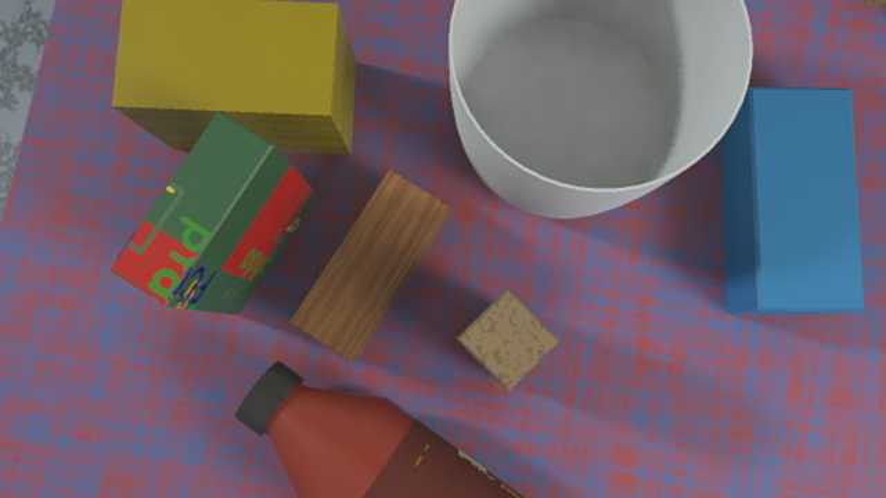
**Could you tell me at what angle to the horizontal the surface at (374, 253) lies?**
roughly 0°

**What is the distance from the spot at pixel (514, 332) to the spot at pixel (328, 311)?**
roughly 9.3 cm

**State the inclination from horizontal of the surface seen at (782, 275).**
roughly 0°

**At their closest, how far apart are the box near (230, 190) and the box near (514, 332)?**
roughly 9.4 cm

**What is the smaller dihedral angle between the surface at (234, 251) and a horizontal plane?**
roughly 90°

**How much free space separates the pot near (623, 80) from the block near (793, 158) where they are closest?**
roughly 2.3 cm

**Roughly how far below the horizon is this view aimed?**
roughly 83°

